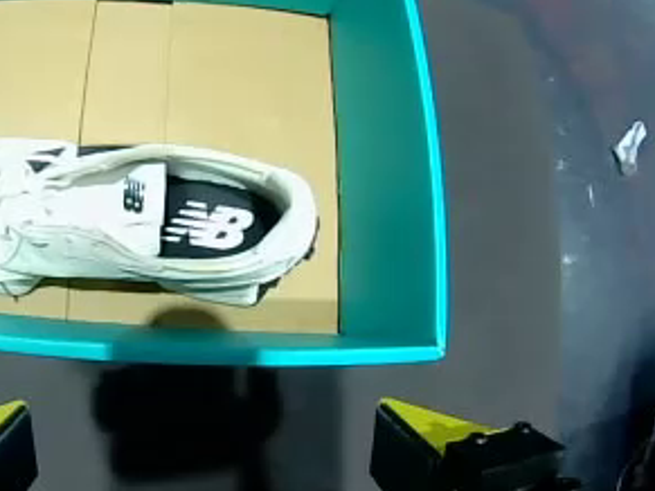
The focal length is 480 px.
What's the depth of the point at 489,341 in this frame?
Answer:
Approximately 44.0 cm.
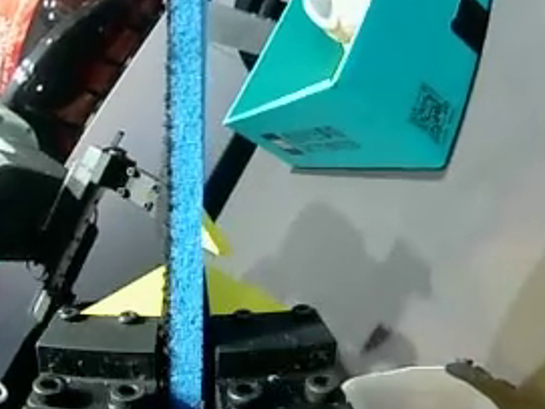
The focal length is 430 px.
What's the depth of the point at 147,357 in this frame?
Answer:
Approximately 7.7 cm.
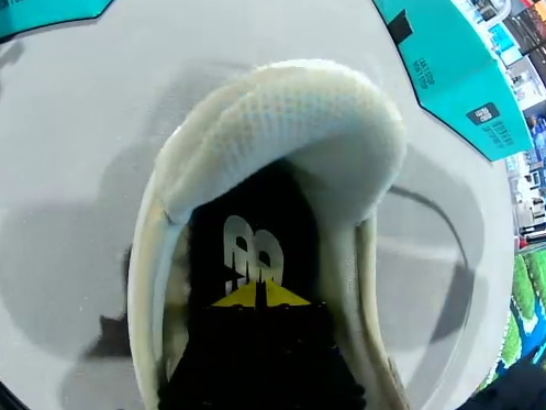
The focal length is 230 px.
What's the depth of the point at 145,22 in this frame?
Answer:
Approximately 13.9 cm.
